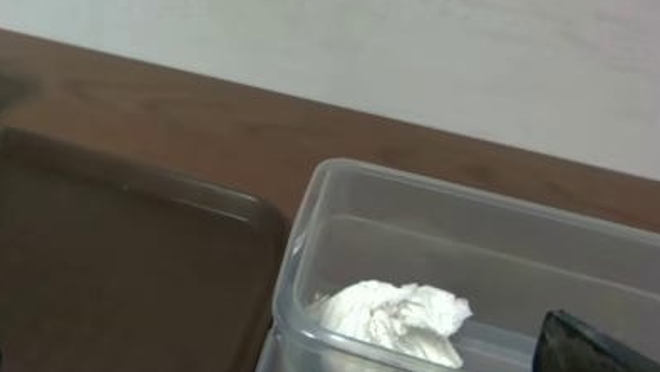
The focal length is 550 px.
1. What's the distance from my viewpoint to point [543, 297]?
0.327 m.
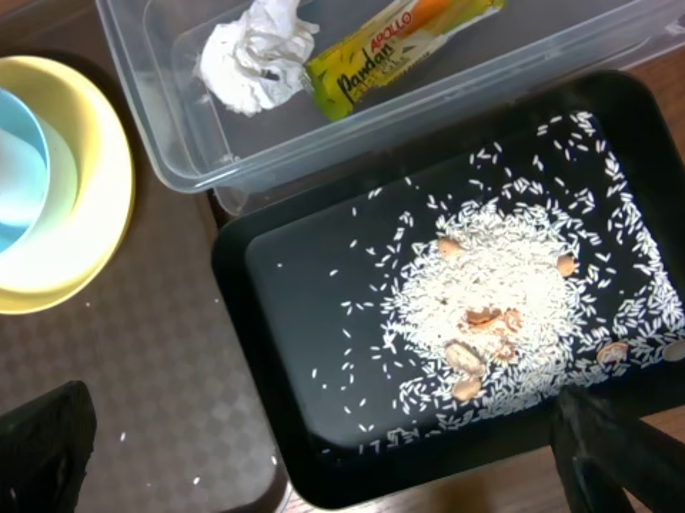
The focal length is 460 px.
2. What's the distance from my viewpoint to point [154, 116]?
0.230 m.
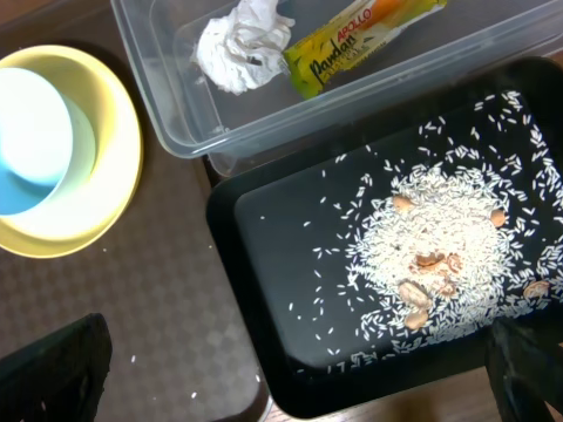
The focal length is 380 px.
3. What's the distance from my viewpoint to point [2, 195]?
0.325 m.
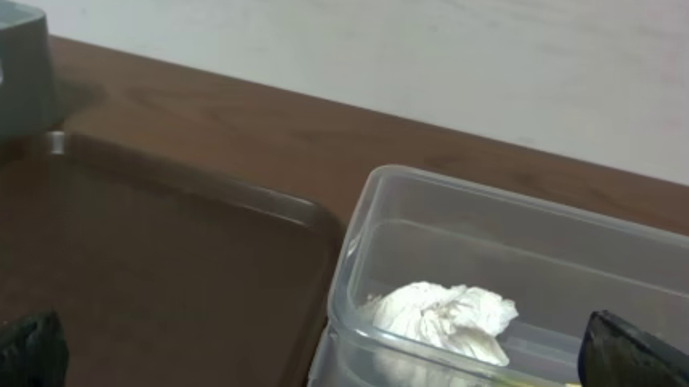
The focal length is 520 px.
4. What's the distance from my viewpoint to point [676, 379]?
0.074 m.
